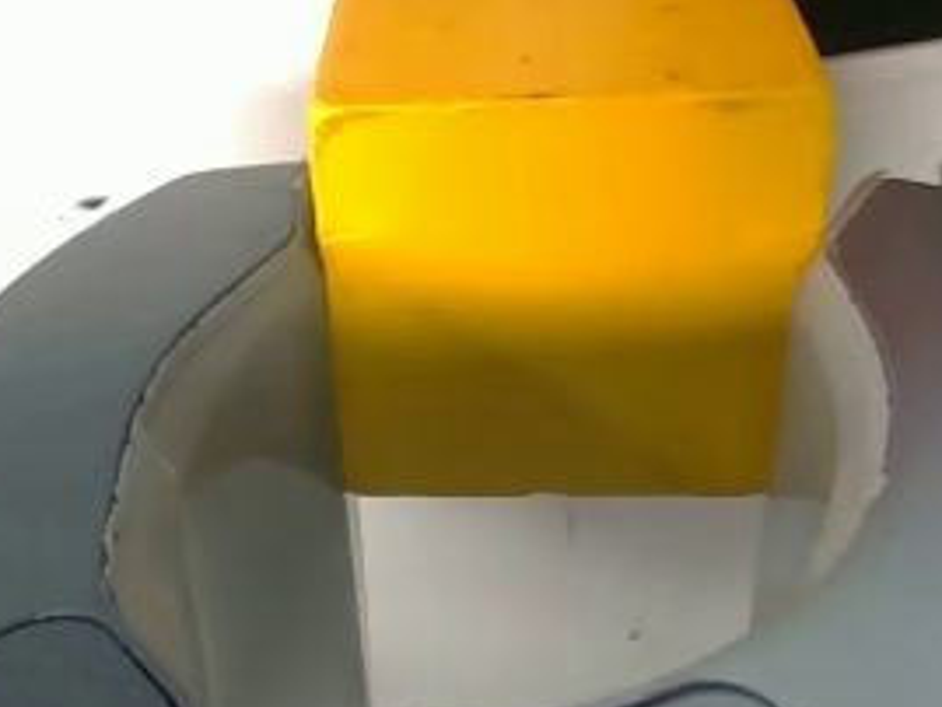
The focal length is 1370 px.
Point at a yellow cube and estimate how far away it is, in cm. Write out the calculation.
Location: (572, 120)
Opposite edges: (316, 204), (821, 204)
Size in the image = 821 - 316 = 505 px
Real size ≈ 3.8 cm
Depth = focal length * real size / size in the image = 1370 * 3.8 / 505 = 10.3 cm
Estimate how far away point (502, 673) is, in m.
0.26
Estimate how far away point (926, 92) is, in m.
0.18
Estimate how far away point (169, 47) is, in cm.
19.3
